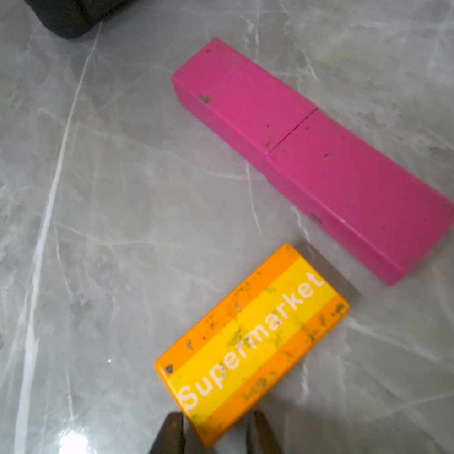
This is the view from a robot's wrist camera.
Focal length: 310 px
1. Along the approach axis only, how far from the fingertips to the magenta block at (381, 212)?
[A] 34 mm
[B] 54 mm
A
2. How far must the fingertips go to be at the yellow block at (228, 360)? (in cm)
2.1 cm
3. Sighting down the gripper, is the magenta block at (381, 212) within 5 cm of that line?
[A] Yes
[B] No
B
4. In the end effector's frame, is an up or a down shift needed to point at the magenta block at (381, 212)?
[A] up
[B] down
A
